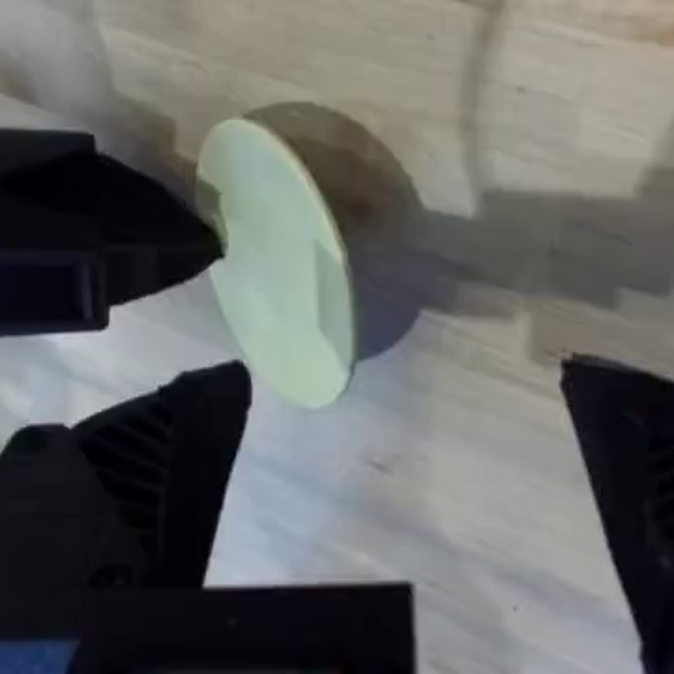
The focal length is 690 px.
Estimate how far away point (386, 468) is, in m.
0.333
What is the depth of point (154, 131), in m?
0.292
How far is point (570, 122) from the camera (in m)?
0.226
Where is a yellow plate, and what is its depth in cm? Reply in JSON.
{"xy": [283, 274], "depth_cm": 26.9}
